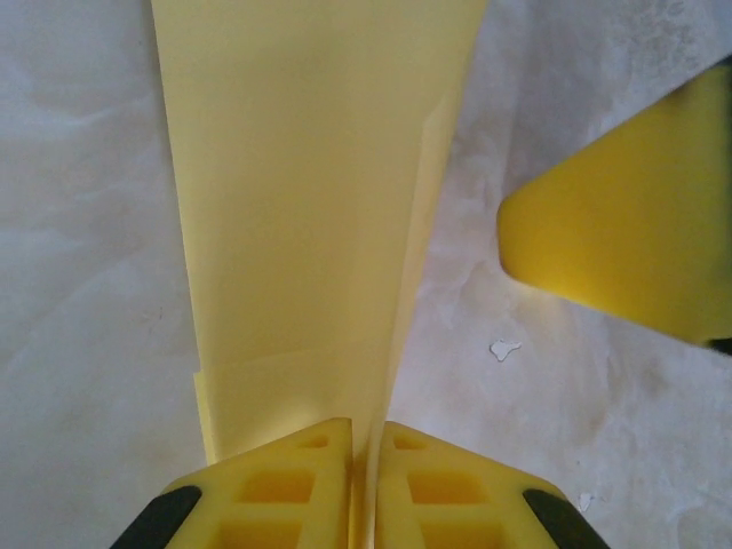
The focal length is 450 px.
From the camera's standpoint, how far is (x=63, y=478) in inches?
3.03

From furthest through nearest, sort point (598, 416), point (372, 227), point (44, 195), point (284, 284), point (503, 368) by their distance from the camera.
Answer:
point (598, 416) > point (503, 368) > point (372, 227) > point (284, 284) > point (44, 195)

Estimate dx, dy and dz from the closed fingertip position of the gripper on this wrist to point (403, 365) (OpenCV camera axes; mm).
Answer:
(12, -10, 32)

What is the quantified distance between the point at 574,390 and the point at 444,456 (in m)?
0.13

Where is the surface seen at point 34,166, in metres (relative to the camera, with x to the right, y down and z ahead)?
(-0.059, -0.020, 0.081)

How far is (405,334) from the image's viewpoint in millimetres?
127

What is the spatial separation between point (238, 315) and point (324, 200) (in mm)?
36

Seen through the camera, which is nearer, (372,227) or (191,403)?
(191,403)

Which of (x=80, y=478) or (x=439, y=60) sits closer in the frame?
(x=80, y=478)

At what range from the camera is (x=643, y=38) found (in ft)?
0.93

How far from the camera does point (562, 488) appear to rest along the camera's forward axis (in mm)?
162

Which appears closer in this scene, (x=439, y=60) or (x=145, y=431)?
(x=145, y=431)

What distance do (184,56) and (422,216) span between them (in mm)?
76

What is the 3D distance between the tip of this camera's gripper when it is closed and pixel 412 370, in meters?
0.04

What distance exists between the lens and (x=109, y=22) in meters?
0.09

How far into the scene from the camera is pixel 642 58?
0.28 meters

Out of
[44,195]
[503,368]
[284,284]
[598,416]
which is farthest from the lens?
[598,416]

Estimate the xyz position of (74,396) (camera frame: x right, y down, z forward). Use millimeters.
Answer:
(-51, 21, 80)

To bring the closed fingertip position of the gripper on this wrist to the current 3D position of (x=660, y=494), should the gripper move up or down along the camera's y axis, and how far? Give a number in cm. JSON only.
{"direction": "down", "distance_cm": 6.6}

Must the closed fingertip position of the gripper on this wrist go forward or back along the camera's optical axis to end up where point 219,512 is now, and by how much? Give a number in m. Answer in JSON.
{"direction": "back", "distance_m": 0.036}

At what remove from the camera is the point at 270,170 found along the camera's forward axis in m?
0.10

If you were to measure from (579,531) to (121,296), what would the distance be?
0.08 m

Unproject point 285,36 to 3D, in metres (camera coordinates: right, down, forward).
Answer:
(-0.019, -0.061, 0.113)

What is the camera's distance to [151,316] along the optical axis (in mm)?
89

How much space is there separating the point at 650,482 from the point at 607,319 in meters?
0.08

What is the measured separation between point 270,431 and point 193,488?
3.5 cm

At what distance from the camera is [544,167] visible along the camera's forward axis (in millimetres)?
188
